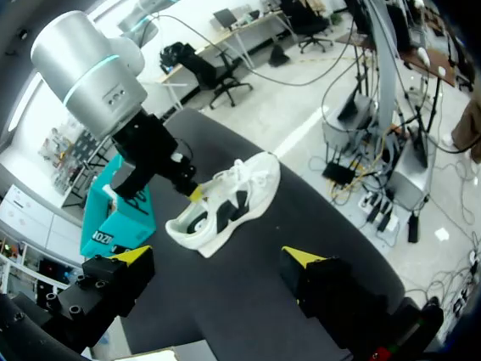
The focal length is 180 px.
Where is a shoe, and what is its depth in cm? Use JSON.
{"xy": [240, 193], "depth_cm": 36.4}
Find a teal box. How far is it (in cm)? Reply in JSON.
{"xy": [120, 232], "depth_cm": 48.0}
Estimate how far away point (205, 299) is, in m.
0.338
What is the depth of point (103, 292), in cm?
4.9
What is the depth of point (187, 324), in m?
0.318
